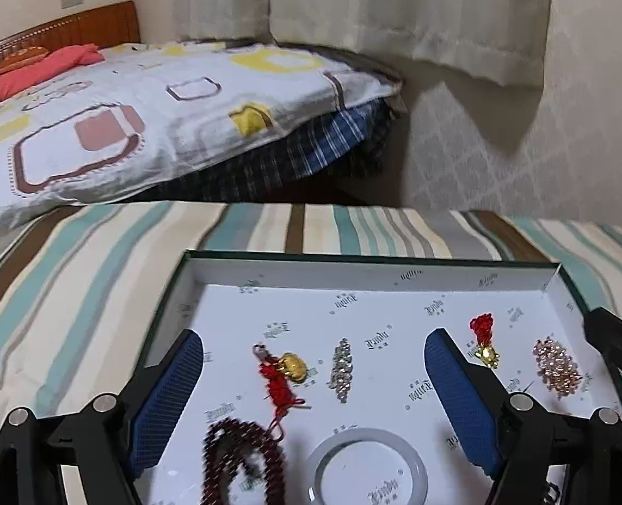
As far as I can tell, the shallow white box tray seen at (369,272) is 25.2 cm from the camera.
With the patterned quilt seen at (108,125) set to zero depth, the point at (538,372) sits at -29.9 cm.
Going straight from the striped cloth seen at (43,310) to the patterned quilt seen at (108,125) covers 41.2 cm.
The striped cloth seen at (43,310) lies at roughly 22.7 cm from the camera.
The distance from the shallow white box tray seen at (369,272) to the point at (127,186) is 40.9 cm.
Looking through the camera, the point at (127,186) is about 46.1 cm away.
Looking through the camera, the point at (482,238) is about 32.7 cm away.
